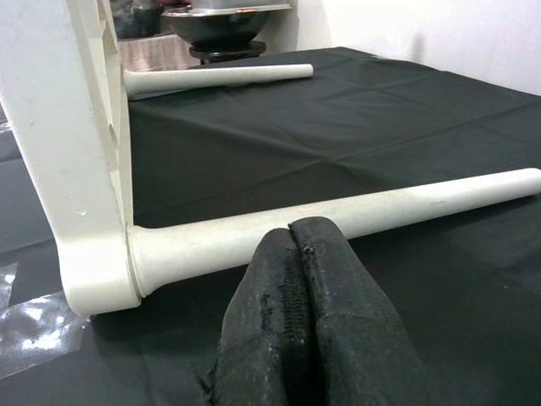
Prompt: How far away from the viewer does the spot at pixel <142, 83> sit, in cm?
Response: ~59.1 cm

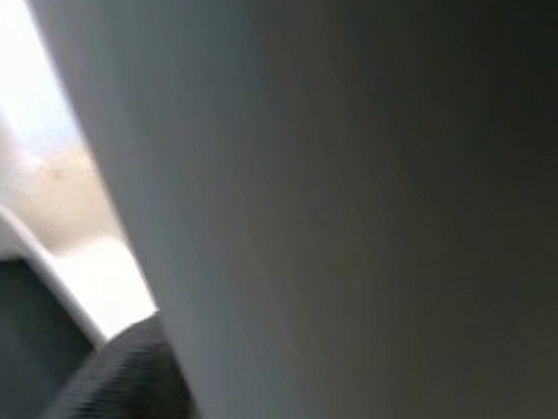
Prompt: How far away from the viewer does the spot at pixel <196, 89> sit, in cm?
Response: ~5.4 cm

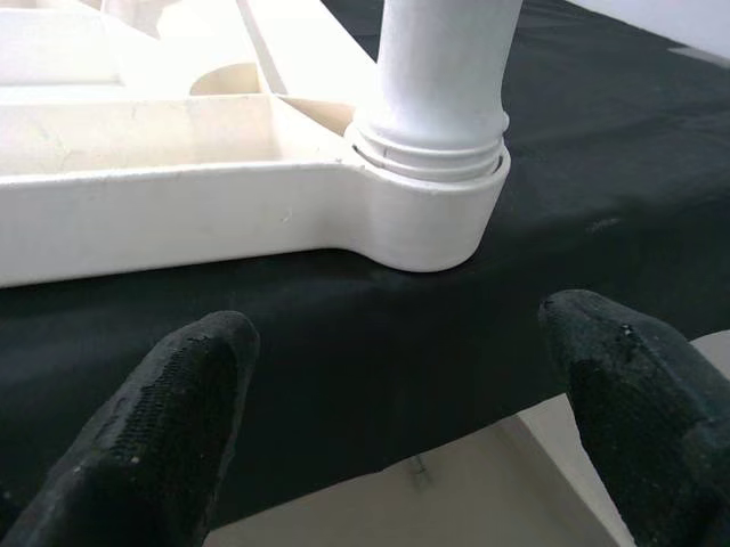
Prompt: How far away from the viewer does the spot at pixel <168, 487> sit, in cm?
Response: ~6.3 cm

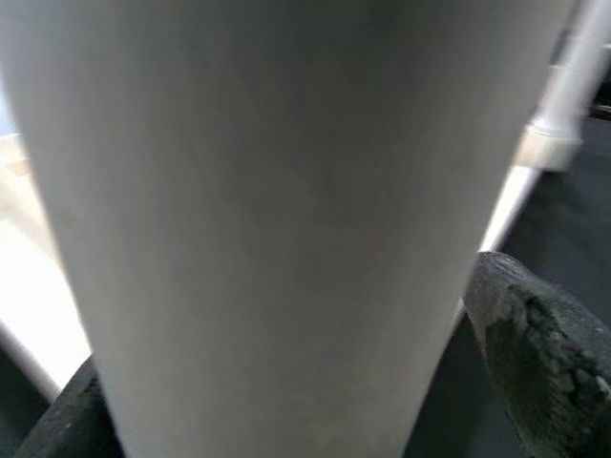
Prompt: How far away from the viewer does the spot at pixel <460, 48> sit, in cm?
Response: ~4.7 cm

